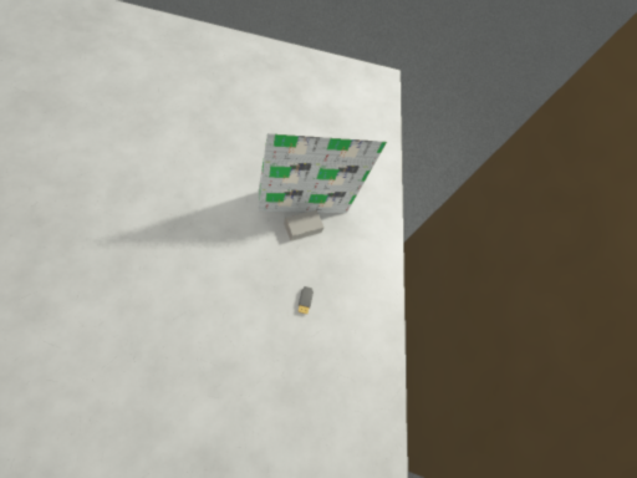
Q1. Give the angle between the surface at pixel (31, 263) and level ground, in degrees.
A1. ~0 degrees

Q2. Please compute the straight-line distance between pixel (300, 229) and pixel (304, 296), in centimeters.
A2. ~9.9 centimeters

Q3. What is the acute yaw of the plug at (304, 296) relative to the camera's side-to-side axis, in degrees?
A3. ~79 degrees

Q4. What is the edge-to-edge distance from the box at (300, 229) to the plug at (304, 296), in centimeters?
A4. ~7.4 centimeters

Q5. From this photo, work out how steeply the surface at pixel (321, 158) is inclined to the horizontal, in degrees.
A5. ~90 degrees

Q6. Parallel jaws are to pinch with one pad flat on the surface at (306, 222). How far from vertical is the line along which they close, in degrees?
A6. ~0 degrees

